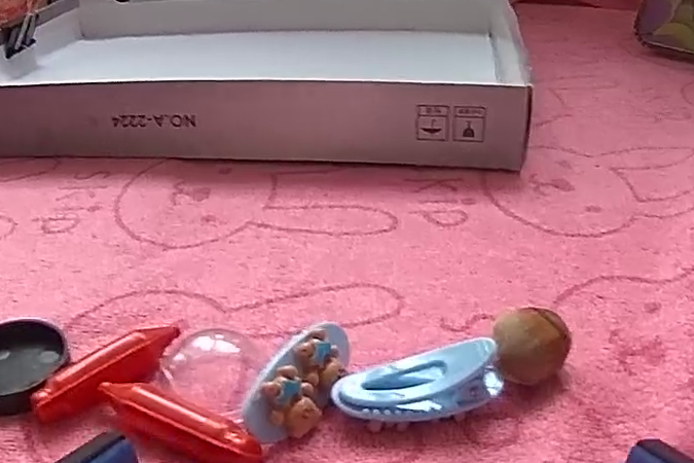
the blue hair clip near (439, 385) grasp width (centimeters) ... 1.6
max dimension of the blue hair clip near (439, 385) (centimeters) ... 3.7
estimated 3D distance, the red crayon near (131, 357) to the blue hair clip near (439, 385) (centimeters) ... 7.9
